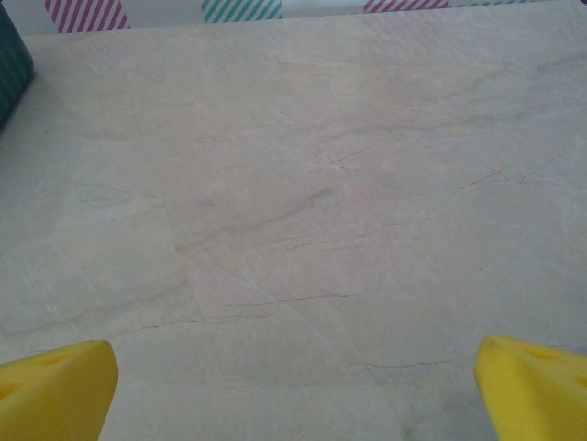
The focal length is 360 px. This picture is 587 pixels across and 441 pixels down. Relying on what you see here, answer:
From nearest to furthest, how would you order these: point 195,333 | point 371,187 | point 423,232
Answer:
point 195,333, point 423,232, point 371,187

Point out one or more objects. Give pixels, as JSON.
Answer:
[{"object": "teal container", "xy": [11, 64]}]

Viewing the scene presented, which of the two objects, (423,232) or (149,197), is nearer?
(423,232)

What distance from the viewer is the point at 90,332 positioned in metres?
0.171

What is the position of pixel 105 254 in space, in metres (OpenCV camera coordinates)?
(-0.101, 0.018, 0.198)

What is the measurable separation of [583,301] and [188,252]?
0.625 ft

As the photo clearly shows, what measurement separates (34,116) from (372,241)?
0.949 feet

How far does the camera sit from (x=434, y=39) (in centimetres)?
31.8

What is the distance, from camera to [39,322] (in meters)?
0.176

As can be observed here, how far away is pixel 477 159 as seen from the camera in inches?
8.70

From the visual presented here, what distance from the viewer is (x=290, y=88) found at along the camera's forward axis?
28.6 centimetres

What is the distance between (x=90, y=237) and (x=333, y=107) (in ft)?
0.605

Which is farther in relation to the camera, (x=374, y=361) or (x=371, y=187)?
(x=371, y=187)

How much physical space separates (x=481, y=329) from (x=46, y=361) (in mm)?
159

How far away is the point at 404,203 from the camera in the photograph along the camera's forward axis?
204 mm

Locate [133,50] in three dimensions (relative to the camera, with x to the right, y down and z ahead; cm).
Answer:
(-15.3, -16.8, 35.1)

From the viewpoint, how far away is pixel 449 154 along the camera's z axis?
0.225m

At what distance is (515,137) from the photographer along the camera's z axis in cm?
23.1
